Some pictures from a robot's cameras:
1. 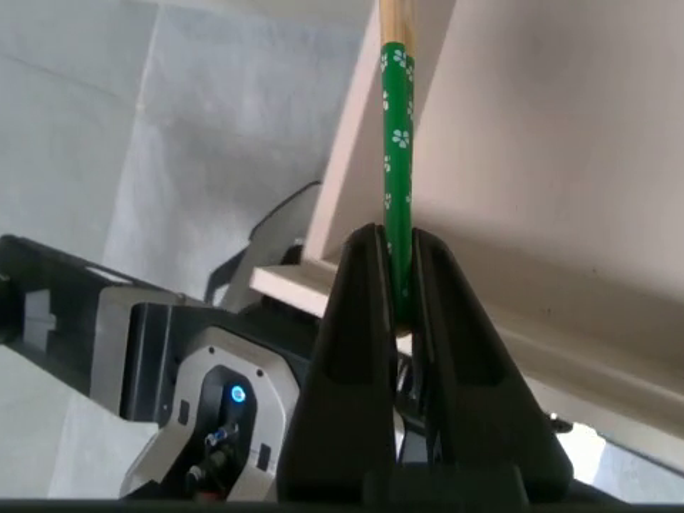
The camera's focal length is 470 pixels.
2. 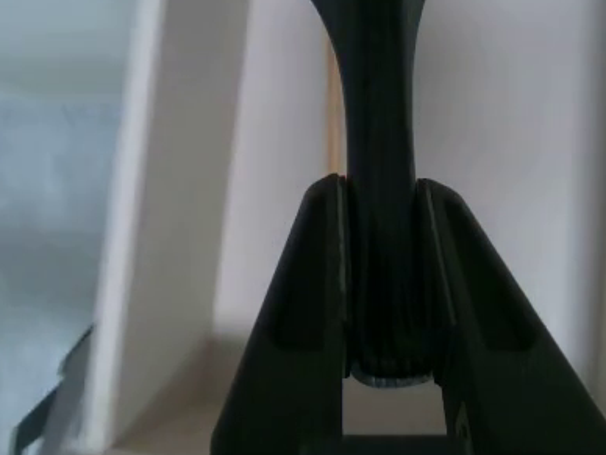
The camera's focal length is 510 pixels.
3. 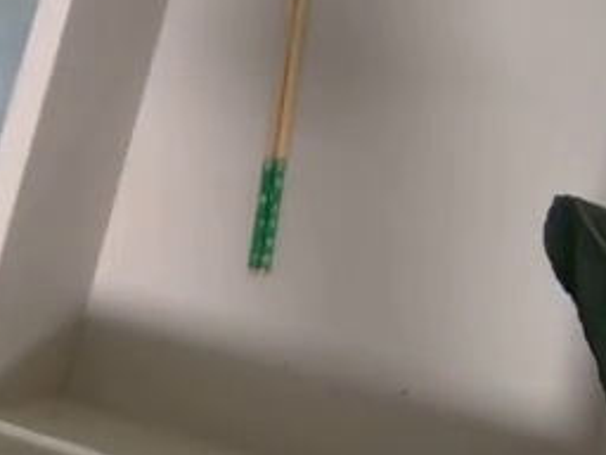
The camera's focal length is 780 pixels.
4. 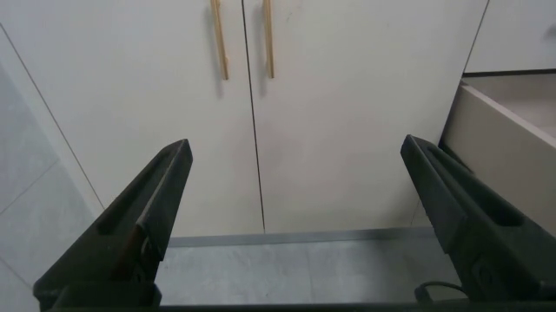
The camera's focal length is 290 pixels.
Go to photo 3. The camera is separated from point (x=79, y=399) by eighteen inches.
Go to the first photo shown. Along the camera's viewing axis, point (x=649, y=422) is ten inches out.
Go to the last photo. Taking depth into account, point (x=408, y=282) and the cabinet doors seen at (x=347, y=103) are nineteen inches apart.
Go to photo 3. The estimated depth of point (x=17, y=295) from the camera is fifteen inches.
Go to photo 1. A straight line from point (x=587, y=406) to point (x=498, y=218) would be nine inches long.
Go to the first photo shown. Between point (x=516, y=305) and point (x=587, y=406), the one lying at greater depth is point (x=516, y=305).
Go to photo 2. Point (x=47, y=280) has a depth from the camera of thirty-six inches.
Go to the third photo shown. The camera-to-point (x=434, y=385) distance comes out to eighteen inches.
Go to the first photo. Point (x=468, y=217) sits nineteen inches from the camera.
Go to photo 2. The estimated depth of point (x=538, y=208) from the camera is fifteen inches.
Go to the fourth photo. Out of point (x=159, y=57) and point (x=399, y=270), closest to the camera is point (x=159, y=57).
